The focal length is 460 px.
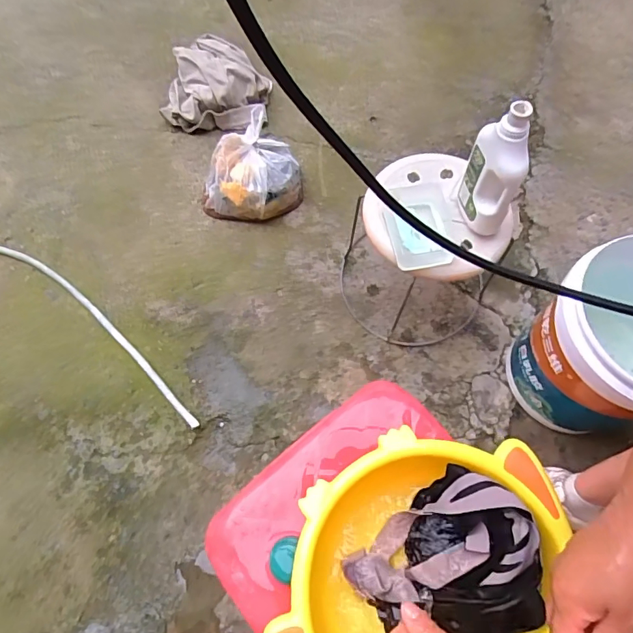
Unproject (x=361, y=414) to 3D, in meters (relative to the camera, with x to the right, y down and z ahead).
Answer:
(0.054, 0.118, 0.550)

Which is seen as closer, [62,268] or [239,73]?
[62,268]

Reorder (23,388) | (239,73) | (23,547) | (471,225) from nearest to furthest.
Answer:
(471,225), (23,547), (23,388), (239,73)

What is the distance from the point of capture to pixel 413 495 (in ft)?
1.601

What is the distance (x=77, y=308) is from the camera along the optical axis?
110.7cm

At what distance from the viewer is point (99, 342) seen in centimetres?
107.4

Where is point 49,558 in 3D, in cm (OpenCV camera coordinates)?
(-52.4, 47.6, 89.7)

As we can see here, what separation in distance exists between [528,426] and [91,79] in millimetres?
1572

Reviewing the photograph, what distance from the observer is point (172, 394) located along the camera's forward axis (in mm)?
1019

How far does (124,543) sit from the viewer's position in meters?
0.917

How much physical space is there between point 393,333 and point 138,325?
60.5 cm

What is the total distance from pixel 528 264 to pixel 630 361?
332 millimetres

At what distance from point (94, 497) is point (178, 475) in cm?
17.0

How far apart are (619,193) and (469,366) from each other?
677 mm

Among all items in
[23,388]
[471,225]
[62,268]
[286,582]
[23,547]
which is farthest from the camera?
[62,268]

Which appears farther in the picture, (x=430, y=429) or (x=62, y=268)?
(x=62, y=268)

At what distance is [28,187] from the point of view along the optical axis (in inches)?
48.92

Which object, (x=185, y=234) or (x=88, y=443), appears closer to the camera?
(x=88, y=443)

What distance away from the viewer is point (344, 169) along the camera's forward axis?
1.294 metres

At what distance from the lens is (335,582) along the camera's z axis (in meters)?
0.461

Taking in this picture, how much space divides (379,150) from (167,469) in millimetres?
1012

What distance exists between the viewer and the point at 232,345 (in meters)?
1.087

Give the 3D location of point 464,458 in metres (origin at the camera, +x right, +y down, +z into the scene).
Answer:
(0.147, 0.140, 0.451)
